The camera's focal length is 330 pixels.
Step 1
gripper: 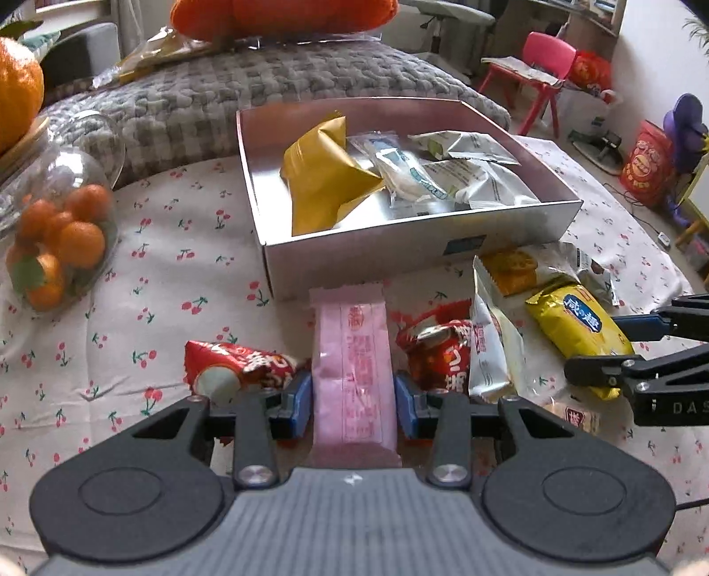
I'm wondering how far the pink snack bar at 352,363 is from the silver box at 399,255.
approximately 0.077 meters
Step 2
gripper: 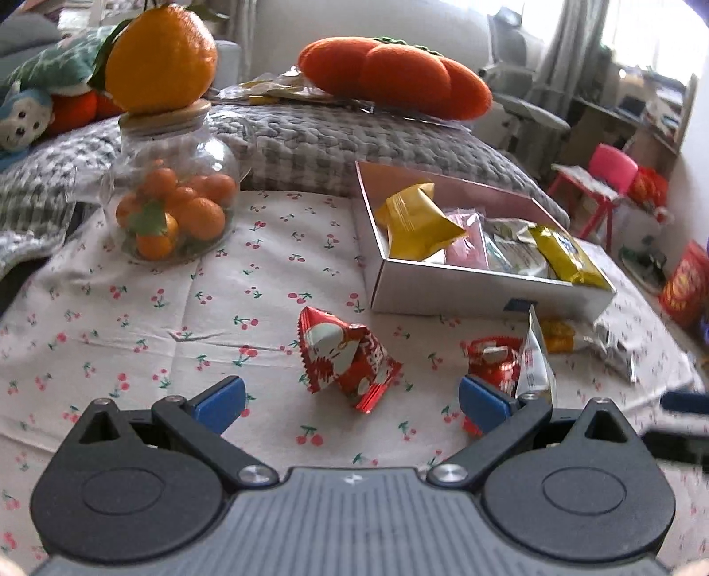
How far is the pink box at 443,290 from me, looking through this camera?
approximately 0.228 meters
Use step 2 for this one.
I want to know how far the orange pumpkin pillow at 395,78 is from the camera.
approximately 0.407 meters
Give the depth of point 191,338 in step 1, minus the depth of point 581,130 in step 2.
-1.427 meters
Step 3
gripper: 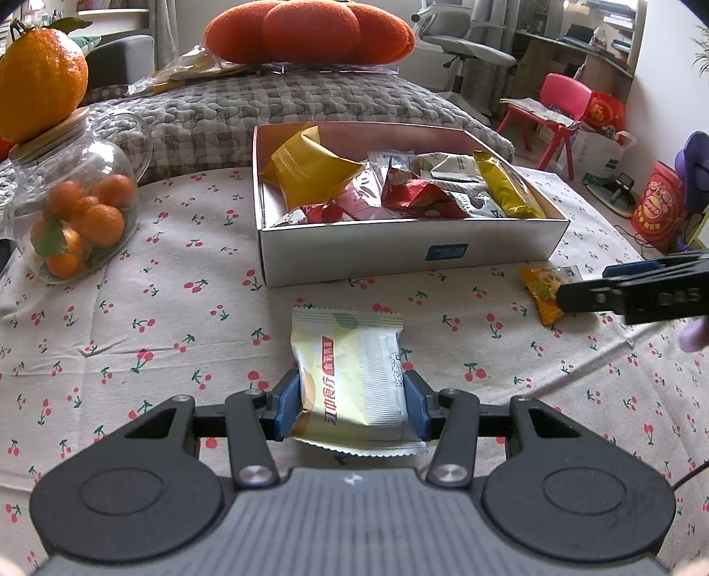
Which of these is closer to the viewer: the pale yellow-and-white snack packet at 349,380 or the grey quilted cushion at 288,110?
the pale yellow-and-white snack packet
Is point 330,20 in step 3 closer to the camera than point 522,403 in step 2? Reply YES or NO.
NO
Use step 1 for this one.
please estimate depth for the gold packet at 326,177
approximately 0.188 meters
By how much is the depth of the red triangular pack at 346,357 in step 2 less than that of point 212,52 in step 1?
0.166 meters
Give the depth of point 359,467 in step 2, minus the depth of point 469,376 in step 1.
0.024 meters
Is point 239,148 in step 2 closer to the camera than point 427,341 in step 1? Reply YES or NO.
NO
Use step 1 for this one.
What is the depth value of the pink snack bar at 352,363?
approximately 0.144 meters
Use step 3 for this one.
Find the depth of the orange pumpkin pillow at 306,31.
approximately 0.336 meters
